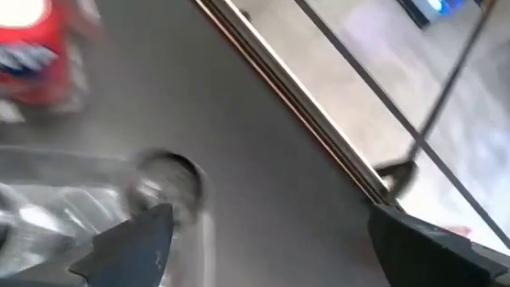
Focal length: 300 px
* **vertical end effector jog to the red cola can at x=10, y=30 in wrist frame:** up 0.073 m
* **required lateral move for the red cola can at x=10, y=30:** left
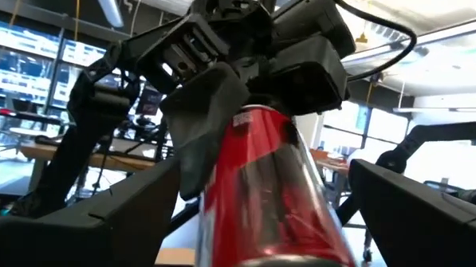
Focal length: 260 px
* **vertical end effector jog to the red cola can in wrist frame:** down 0.011 m
